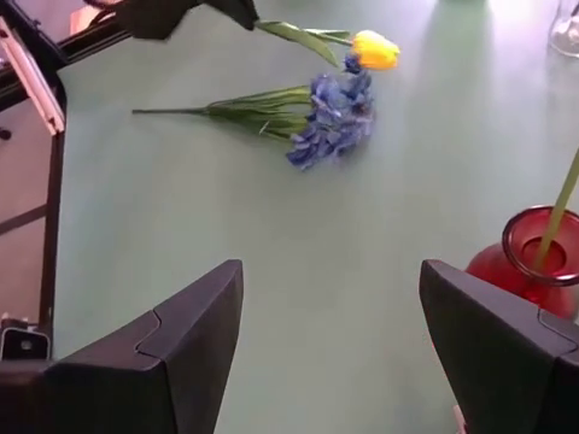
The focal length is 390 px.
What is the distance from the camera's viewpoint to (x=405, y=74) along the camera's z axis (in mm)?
400

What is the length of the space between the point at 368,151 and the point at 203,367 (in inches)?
12.65

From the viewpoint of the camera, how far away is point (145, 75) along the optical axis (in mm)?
532

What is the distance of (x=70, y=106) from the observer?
549 mm

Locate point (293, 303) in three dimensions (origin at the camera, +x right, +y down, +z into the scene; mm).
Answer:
(4, 70, 320)

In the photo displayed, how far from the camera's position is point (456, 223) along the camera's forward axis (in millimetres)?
310

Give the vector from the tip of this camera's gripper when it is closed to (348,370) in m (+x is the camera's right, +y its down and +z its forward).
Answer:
(0.028, 0.094, 0.175)

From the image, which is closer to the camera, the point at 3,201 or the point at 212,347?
the point at 212,347

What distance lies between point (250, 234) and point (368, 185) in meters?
0.117

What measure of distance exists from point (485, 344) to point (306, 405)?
0.236 meters

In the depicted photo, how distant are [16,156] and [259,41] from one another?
7.506ft

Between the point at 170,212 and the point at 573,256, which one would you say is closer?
the point at 573,256

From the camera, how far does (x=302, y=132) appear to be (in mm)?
378

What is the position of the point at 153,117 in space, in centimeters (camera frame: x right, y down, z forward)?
(-16.6, -12.2, 48.5)

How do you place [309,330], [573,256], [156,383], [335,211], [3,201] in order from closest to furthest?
[156,383], [573,256], [309,330], [335,211], [3,201]

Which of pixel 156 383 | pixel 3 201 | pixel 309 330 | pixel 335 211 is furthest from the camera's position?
pixel 3 201

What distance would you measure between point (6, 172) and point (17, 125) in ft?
1.237

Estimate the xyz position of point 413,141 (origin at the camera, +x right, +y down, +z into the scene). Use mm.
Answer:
(115, -70, 359)

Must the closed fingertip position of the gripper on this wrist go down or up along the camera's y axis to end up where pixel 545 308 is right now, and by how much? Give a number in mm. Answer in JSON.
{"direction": "down", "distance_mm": 31}

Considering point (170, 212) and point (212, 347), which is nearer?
point (212, 347)

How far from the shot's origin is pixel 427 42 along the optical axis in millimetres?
412

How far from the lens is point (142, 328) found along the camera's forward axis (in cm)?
6.8

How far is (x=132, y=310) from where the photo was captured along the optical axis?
364mm

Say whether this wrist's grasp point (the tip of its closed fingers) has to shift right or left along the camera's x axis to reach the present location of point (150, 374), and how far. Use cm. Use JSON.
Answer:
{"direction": "left", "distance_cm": 3.4}

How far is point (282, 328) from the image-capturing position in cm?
31.3

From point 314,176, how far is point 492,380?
0.309m

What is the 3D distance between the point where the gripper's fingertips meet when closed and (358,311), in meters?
0.204
